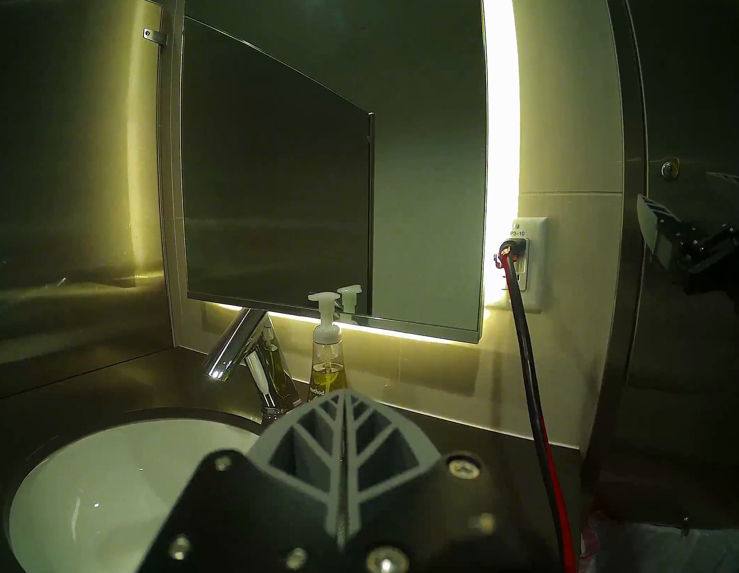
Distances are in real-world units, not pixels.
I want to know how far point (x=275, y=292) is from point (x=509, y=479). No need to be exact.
approx 18 inches

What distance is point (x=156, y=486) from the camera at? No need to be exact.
It's about 19 inches away.

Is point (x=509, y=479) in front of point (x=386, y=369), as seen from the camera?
yep

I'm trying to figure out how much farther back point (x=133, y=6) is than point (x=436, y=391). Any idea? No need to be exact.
Estimated 5 inches.

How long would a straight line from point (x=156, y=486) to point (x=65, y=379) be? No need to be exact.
Around 15 inches.

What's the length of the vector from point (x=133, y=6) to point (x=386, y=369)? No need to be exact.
Estimated: 40 inches.

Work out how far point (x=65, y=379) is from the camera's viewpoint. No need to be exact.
25 inches, roughly.

